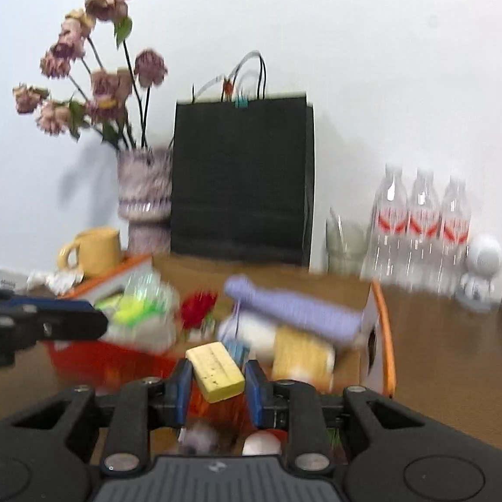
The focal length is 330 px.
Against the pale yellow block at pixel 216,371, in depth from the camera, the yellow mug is farther.
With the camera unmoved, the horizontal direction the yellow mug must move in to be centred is right.
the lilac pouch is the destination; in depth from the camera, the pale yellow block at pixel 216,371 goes farther
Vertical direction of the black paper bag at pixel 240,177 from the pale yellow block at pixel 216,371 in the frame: up
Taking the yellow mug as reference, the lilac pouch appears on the right side in the photo.
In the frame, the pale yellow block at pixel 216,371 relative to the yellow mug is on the right.
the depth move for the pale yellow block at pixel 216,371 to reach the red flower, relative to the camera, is farther
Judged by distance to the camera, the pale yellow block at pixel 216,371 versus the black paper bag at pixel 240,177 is closer.
